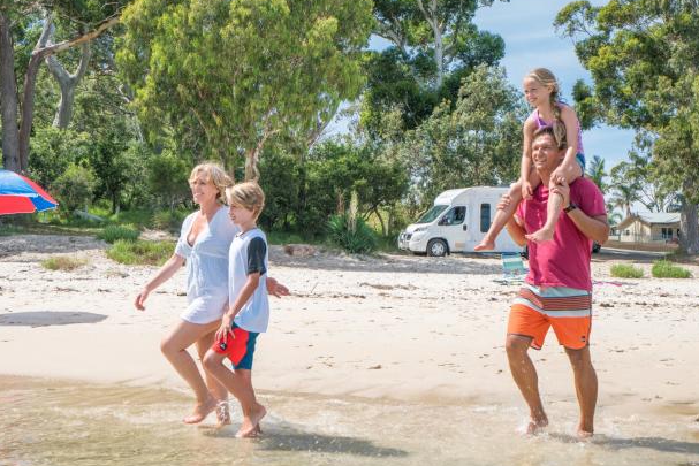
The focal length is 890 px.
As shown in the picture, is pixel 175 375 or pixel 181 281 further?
pixel 181 281

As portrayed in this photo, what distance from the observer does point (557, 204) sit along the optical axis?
4877mm

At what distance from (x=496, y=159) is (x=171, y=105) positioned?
58.3 feet

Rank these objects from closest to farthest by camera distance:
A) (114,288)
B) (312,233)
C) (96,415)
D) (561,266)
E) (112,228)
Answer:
1. (561,266)
2. (96,415)
3. (114,288)
4. (112,228)
5. (312,233)

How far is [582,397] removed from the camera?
5.29m

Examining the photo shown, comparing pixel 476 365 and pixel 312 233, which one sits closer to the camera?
pixel 476 365

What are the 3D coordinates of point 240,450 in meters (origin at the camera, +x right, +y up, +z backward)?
(-0.65, -1.29, -5.30)

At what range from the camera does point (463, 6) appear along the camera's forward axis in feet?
161

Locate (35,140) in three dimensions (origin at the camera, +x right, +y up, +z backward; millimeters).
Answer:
(-12434, 3645, -35321)

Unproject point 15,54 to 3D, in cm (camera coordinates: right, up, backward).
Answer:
(-1327, 709, -3548)

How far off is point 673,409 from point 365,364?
2757mm

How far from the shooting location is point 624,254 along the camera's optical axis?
4102cm

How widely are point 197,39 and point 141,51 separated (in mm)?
3186

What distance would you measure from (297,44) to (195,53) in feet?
9.66

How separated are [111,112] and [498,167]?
2543cm

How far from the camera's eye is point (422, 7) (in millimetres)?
47544

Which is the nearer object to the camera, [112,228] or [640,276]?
[640,276]

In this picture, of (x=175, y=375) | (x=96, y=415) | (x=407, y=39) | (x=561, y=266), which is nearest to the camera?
(x=561, y=266)

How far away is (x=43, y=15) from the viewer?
32.3m

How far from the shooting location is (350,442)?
5.46 meters

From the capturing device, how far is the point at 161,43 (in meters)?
25.6

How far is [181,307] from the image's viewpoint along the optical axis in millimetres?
11453

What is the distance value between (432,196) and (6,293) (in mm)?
27909
